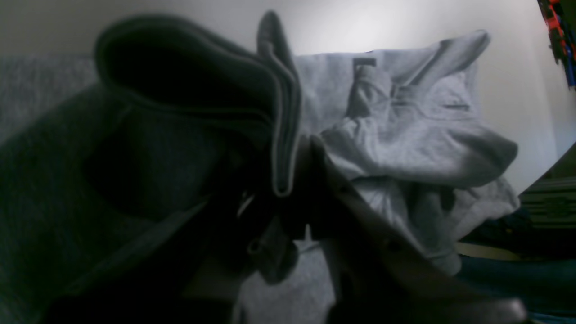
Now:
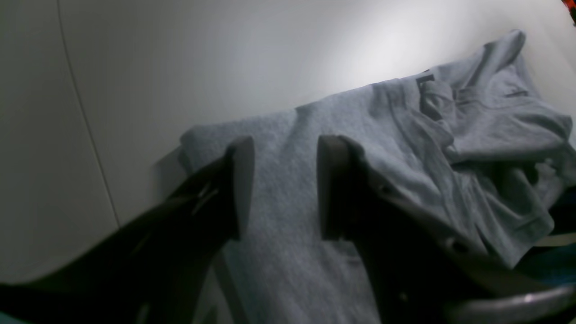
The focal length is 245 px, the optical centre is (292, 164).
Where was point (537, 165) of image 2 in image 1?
[456, 191]
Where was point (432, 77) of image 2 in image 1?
[373, 62]
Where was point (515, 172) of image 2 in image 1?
[431, 197]
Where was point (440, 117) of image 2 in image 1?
[369, 114]
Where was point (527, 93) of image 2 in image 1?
[469, 108]
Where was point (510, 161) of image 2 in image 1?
[429, 184]
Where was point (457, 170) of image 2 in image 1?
[372, 185]
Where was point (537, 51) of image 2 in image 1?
[489, 66]
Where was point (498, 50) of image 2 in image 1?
[454, 50]
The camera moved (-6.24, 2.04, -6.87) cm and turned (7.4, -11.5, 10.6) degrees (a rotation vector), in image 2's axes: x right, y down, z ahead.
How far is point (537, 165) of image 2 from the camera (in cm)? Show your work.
Same point in image 1: (456, 191)
Lens distortion: small
Corrected for the turn = (456, 191) rotated by (-7.4, 11.5, -10.6) degrees = (549, 189)
Disparity in y = 189 - 165 = 24 px
Pixels from centre = 189 - 164 = 25 px
Depth = (focal length * move down - pixels from centre * move ahead) / disparity = (245 * 2.04 - 25 * (-6.87)) / 24 = (499.8 - (-171.75)) / 24 = 671.55 / 24 = 28.0 cm
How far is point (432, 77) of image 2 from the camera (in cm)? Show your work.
Same point in image 1: (373, 62)
Lens distortion: small
Corrected for the turn = (373, 62) rotated by (-7.4, 11.5, -10.6) degrees = (407, 73)
Disparity in x = 407 - 432 = -25 px
Pixels from centre = 407 - 292 = 115 px
Depth = (focal length * move right - pixels from centre * move ahead) / disparity = (245 * (-6.24) - 115 * (-6.87)) / (-25) = (-1528.8 - (-790.05)) / (-25) = -738.75 / (-25) = 29.6 cm
